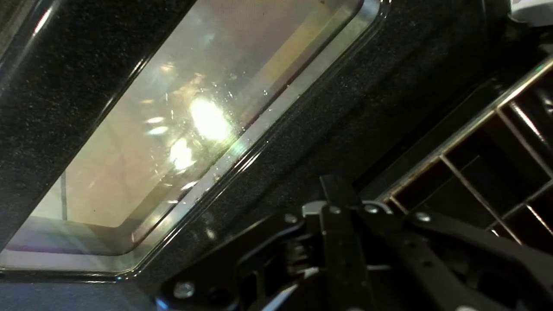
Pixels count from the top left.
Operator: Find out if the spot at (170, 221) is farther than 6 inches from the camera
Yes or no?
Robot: Yes
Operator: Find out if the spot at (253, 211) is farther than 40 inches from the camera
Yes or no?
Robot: No
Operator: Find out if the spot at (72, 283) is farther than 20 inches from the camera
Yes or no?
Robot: No
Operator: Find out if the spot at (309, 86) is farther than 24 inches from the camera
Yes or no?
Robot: No
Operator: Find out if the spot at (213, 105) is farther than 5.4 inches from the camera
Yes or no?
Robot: Yes
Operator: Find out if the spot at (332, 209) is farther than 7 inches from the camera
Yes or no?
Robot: No
